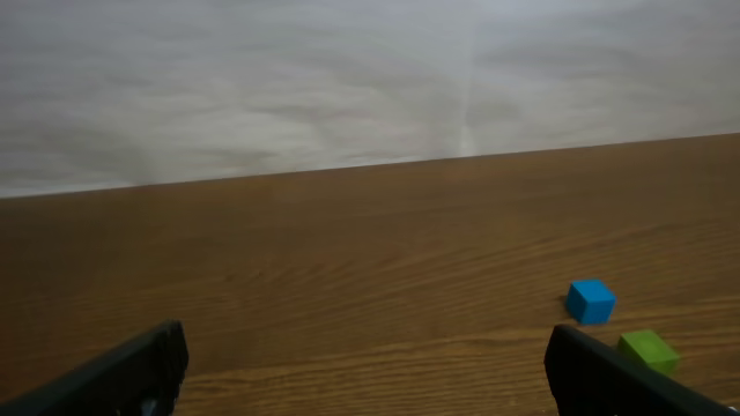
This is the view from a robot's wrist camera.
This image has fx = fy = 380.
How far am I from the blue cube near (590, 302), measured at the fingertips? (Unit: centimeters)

29.4

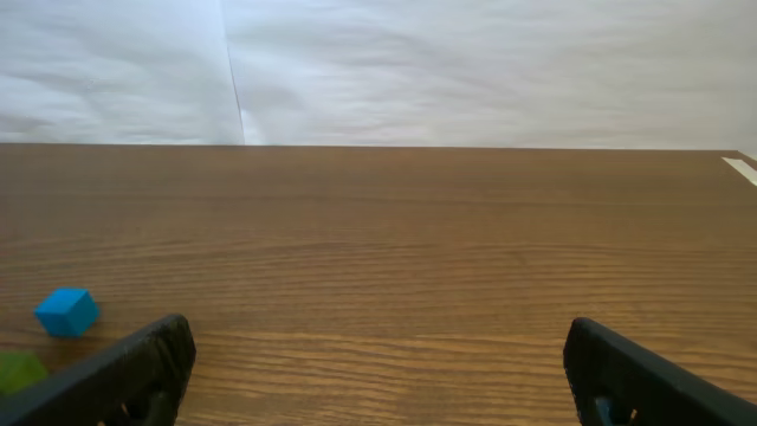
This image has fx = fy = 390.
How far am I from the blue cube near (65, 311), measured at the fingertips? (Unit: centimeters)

31.7

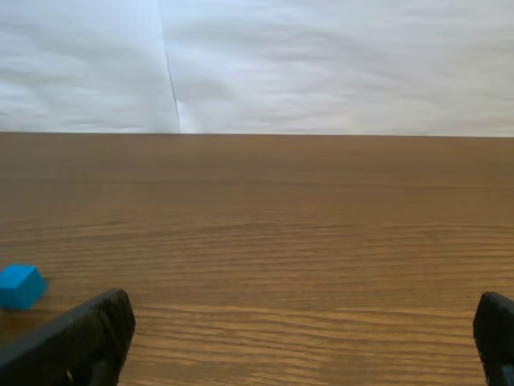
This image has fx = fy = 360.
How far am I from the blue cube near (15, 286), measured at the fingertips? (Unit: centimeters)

31.8

